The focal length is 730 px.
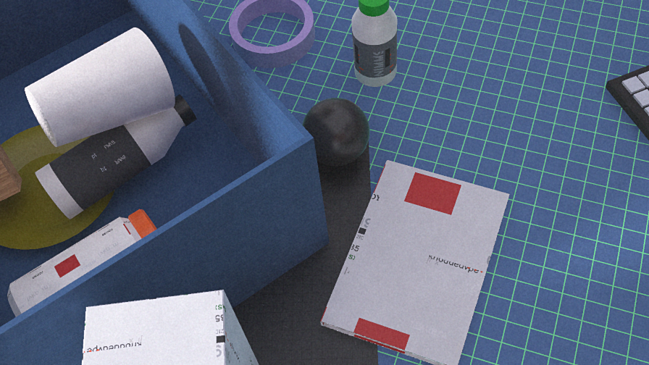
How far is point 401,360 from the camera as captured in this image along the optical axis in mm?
625

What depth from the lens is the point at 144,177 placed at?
0.741 metres

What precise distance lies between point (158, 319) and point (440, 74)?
44.5cm

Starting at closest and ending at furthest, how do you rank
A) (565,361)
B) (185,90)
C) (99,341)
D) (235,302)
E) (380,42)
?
1. (99,341)
2. (565,361)
3. (235,302)
4. (380,42)
5. (185,90)

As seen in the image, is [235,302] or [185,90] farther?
[185,90]

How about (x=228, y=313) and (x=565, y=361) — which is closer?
(x=228, y=313)

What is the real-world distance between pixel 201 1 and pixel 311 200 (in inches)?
14.87

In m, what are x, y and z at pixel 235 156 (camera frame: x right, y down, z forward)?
(-0.090, -0.026, 0.746)

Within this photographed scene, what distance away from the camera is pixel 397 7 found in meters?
0.846

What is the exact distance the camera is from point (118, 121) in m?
0.651

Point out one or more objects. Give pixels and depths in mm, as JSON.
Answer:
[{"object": "book", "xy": [417, 263], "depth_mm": 659}, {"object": "cup", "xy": [102, 90], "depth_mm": 628}, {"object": "bottle", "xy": [374, 43], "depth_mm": 728}]

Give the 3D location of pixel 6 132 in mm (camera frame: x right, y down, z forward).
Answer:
(-341, -54, 786)

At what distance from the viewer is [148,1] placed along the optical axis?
759 millimetres

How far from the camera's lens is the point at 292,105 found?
781 millimetres

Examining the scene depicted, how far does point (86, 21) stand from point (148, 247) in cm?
42.9

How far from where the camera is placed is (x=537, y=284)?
653 mm

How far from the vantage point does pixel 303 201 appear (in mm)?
604

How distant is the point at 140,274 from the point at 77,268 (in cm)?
9.4
